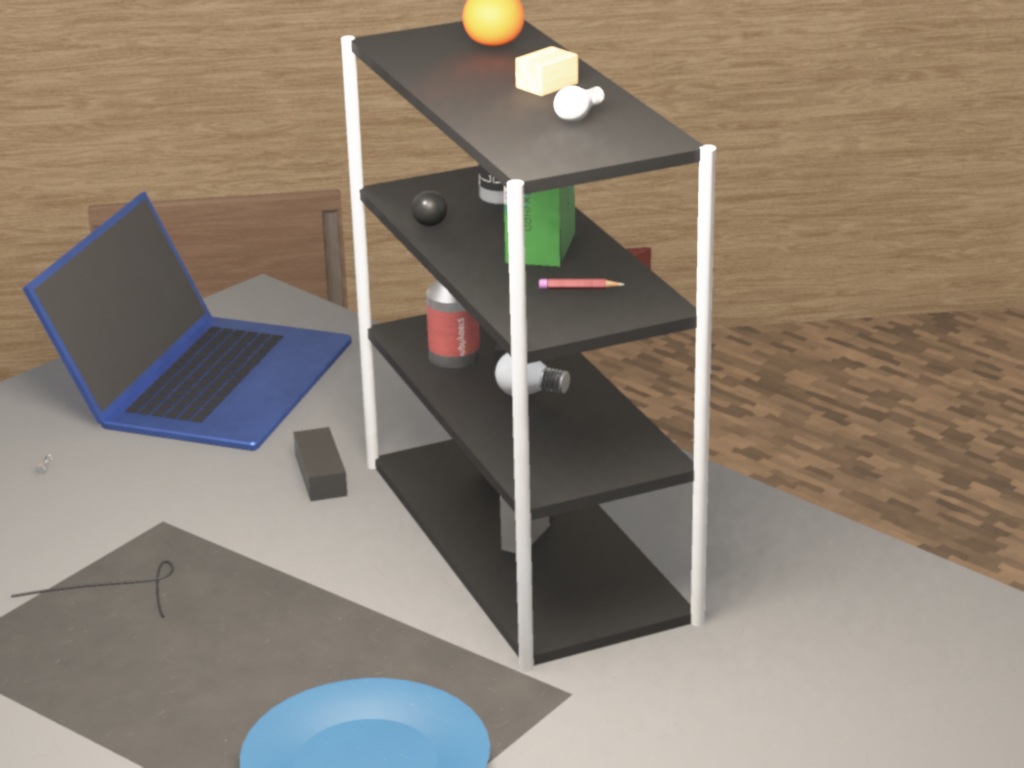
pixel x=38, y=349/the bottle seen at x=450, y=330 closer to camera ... bottle seen at x=450, y=330
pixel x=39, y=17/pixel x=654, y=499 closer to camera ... pixel x=654, y=499
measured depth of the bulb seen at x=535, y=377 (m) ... 2.41
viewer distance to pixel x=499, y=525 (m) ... 2.54
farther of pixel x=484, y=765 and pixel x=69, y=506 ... pixel x=69, y=506
